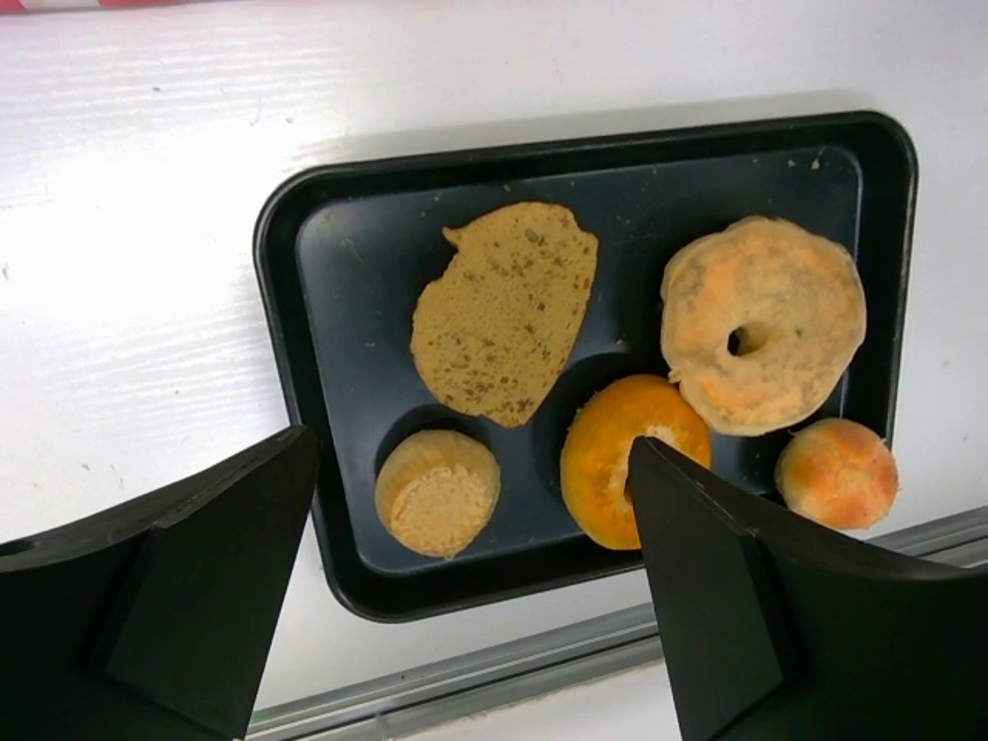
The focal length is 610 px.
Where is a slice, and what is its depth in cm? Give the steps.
Position in the image: (496, 324)
Endpoints: (463, 413), (539, 202)
Size in pixels = sqrt((539 - 463)^2 + (413 - 202)^2) = 224 px
True size ≈ 10.7 cm
Depth = focal length * true size / size in pixels = 610 * 10.7 / 224 = 29.1 cm
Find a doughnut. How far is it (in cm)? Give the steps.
Position in the image: (763, 297)
Endpoints: (732, 226), (794, 423)
Size in pixels = sqrt((794 - 732)^2 + (423 - 226)^2) = 207 px
True size ≈ 10.6 cm
Depth = focal length * true size / size in pixels = 610 * 10.6 / 207 = 31.2 cm
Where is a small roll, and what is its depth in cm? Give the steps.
Position in the image: (437, 490)
Endpoints: (409, 546), (464, 436)
Size in pixels = sqrt((464 - 409)^2 + (546 - 436)^2) = 123 px
True size ≈ 6.2 cm
Depth = focal length * true size / size in pixels = 610 * 6.2 / 123 = 30.7 cm
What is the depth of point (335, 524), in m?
0.318
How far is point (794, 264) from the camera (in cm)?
29.6
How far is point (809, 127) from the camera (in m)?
0.300
